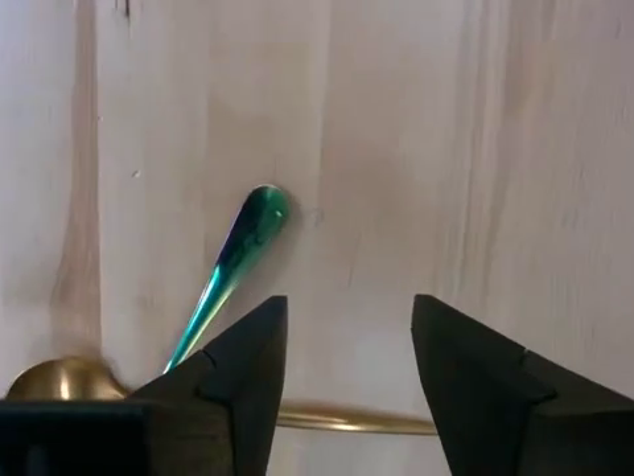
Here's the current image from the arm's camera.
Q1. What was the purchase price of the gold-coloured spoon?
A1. The photo cannot show its price.

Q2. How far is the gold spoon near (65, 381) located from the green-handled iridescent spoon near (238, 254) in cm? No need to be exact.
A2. 9 centimetres.

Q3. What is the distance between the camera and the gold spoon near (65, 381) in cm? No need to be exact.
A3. 17 centimetres.

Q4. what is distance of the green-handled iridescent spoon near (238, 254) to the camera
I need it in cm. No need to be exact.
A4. 16 centimetres.

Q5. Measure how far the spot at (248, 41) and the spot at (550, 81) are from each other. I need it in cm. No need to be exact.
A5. 11 centimetres.

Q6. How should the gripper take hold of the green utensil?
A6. Gently, by its visible handle.

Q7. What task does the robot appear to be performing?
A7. Apparently picking up utensils.

